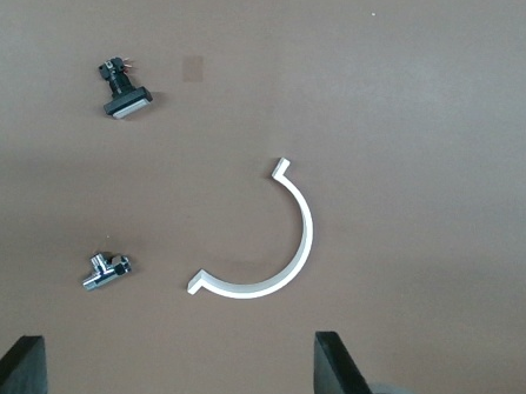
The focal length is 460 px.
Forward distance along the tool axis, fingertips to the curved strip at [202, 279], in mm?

370

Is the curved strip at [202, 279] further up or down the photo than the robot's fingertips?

Up

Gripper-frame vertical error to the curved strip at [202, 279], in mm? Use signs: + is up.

-98

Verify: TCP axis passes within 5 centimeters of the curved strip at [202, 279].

No

